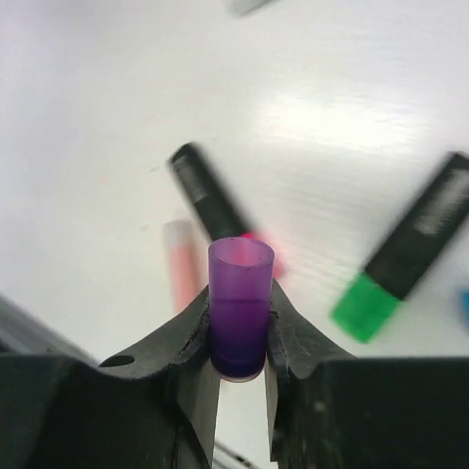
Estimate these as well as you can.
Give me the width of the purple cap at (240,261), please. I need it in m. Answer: approximately 0.015 meters
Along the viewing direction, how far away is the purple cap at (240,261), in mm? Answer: approximately 104 millimeters
